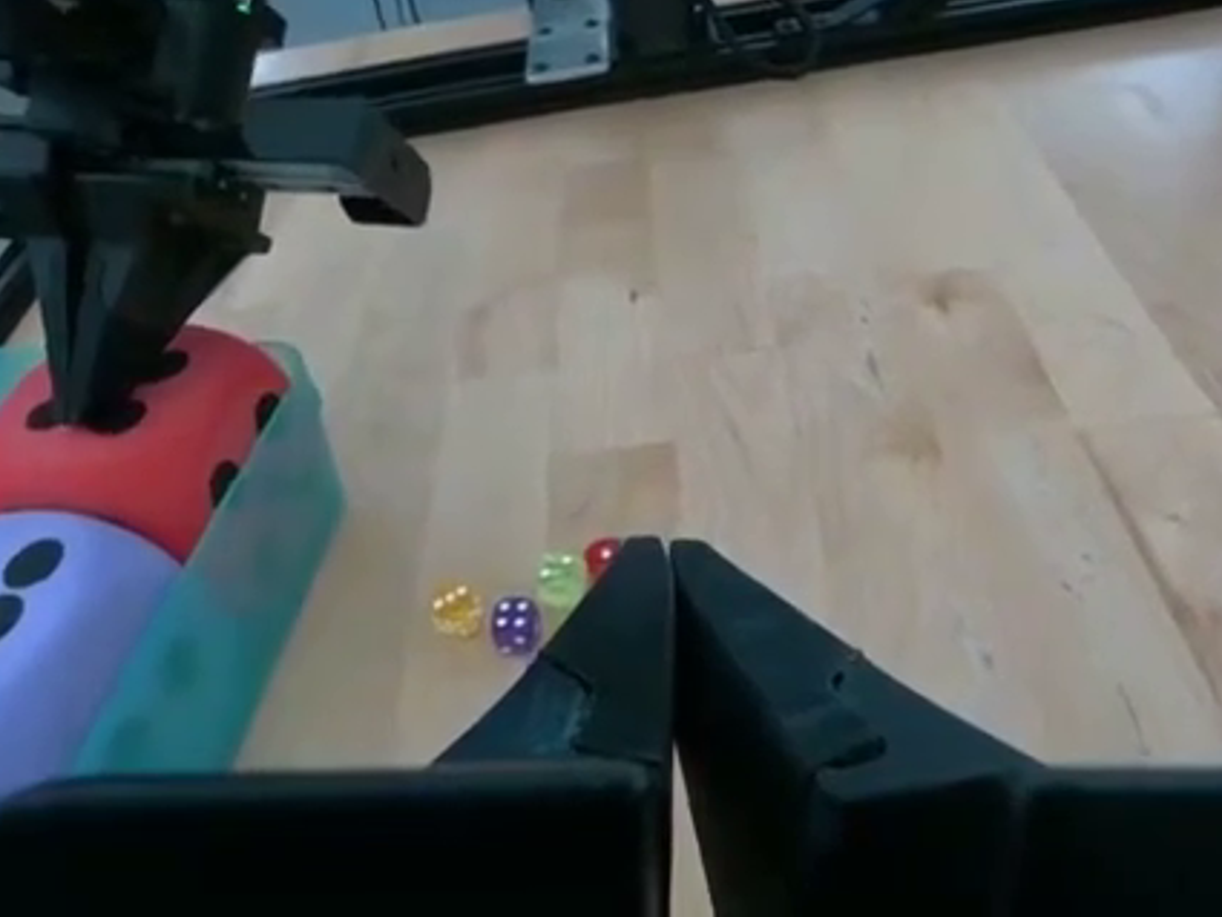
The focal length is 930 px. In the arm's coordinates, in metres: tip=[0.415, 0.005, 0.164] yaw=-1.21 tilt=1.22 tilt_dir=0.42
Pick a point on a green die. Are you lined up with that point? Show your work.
Green die: pixel (562, 570)
Spot straight below the gripper: below the image
Offset right in the image: about -0.042 m
Offset up in the image: about 0.131 m
Image right, in the arm's axes = (cos(yaw), sin(yaw)) = (cos(-1.21), sin(-1.21)) = (0.353, -0.936)
Image up, in the arm's axes = (-sin(yaw), cos(yaw)) = (0.936, 0.353)
Move = offset right * image right + offset up * image up = -0.042 * (0.353, -0.936) + 0.131 * (0.936, 0.353) = (0.108, 0.086) m
New position = tip + move = (0.415, 0.005) + (0.108, 0.086) = (0.523, 0.091) m
Distance to move = sqrt(0.108^2 + 0.086^2) = 0.138 m
Lined up (within 0.02 m)? 0.138 >= 0.02, so no
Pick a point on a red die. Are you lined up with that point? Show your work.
Red die: pixel (142, 472)
Spot straight below the gripper: below the image
Offset right in the image: about -0.153 m
Offset up in the image: about 0.123 m
Image right, in the arm's axes = (cos(yaw), sin(yaw)) = (cos(-1.21), sin(-1.21)) = (0.353, -0.936)
Image up, in the arm's axes = (-sin(yaw), cos(yaw)) = (0.936, 0.353)
Move = offset right * image right + offset up * image up = -0.153 * (0.353, -0.936) + 0.123 * (0.936, 0.353) = (0.061, 0.187) m
New position = tip + move = (0.415, 0.005) + (0.061, 0.187) = (0.476, 0.192) m
Distance to move = sqrt(0.061^2 + 0.187^2) = 0.197 m
Lined up (within 0.02 m)? 0.197 >= 0.02, so no
